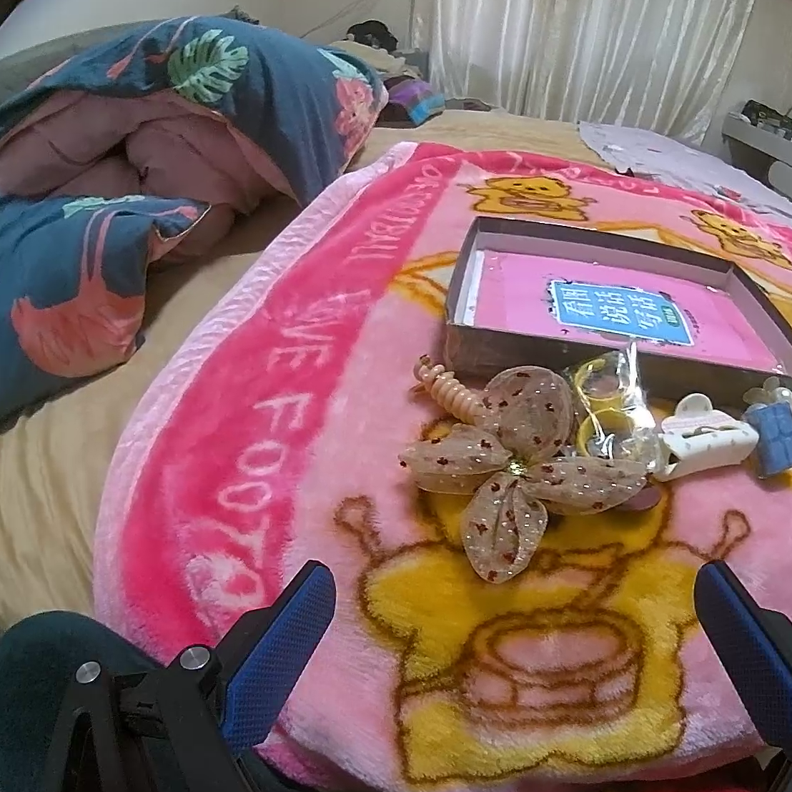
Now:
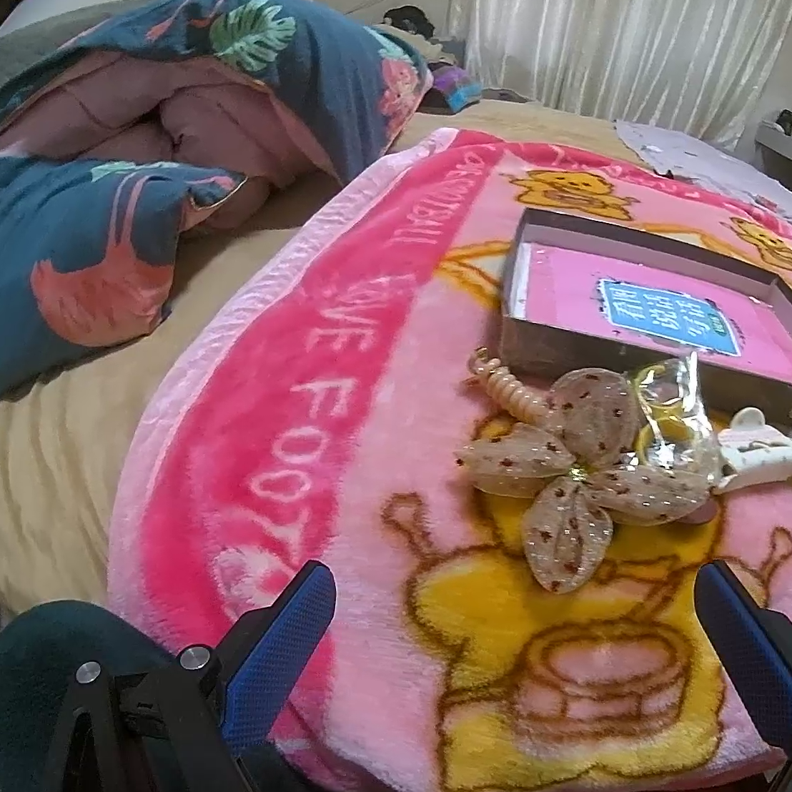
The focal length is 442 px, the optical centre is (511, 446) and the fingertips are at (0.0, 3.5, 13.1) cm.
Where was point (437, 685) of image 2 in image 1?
[392, 676]
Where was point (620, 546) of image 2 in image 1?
[561, 536]
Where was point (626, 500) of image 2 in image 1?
[561, 490]
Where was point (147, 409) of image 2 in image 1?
[123, 433]
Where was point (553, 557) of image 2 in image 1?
[491, 549]
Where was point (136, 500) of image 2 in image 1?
[115, 518]
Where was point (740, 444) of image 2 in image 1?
[685, 431]
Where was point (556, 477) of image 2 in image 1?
[494, 473]
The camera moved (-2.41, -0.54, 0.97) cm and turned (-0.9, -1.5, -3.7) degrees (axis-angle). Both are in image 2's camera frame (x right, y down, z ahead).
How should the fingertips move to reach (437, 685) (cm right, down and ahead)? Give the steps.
Match in image 1: (392, 676)
Lens distortion: too large to triangulate
Depth by eye ≈ 16.9 cm
Right of the camera ≈ -3.2 cm
Down from the camera ≈ 10.3 cm
Offset = (right, down, depth) − fingertips = (-3.2, 10.3, 16.9) − (0.0, 3.5, 13.1) = (-3.2, 6.8, 3.8) cm
Would the fingertips close on that exact spot? no
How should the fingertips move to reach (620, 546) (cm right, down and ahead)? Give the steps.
Match in image 1: (561, 536)
Lens distortion: small
Corrected for the turn = (561, 536) rotated by (0.9, 1.5, 3.7) degrees = (567, 532)
Shift in x = 567 − 620 = -53 px
Pixels from centre = 567 − 511 = 56 px
Depth = (focal length × move right − pixels from centre × move ahead) / shift = (442 × (-2.41) − 56 × 0.97) / (-53) = (-1065.22 − 54.32) / (-53) = -1119.54 / (-53) = 21.1 cm
Right of the camera ≈ 5.4 cm
Down from the camera ≈ 5.0 cm
Offset = (right, down, depth) − fingertips = (5.4, 5.0, 21.1) − (0.0, 3.5, 13.1) = (5.4, 1.5, 8.0) cm
Would the fingertips close on that exact spot? no
